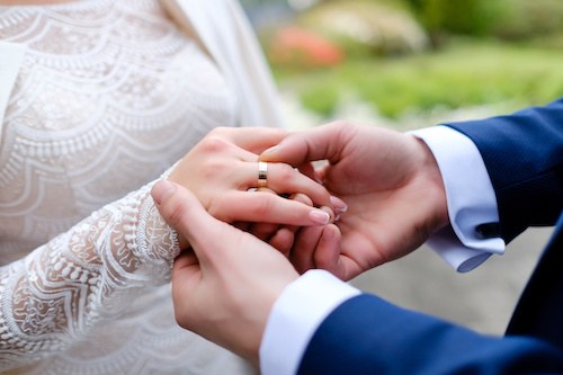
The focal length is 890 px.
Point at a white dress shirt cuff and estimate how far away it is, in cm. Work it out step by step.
Position in the image: (463, 199)
Endpoints: (449, 127), (474, 267)
Apparent span = sqrt((474 - 449)^2 + (267 - 127)^2) = 142 px
Actual span: about 10.0 cm
Depth = focal length * actual span / apparent span = 890 * 10.0 / 142 = 62.7 cm
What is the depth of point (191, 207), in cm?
54.8
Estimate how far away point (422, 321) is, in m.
0.473
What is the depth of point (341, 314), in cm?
47.9
